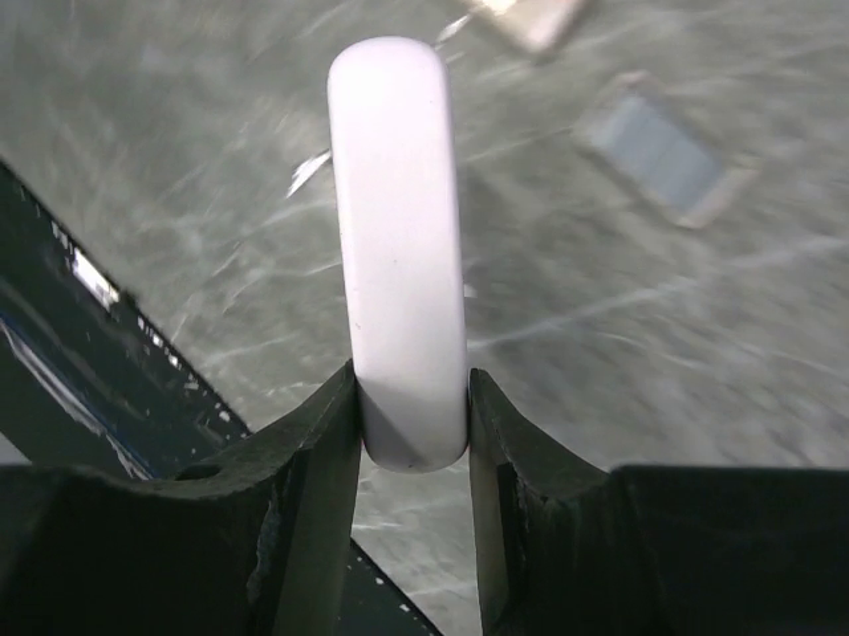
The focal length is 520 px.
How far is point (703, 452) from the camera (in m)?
0.237
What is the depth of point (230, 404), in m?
0.269
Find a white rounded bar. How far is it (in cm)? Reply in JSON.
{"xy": [388, 85], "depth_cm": 10.9}
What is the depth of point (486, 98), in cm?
21.3
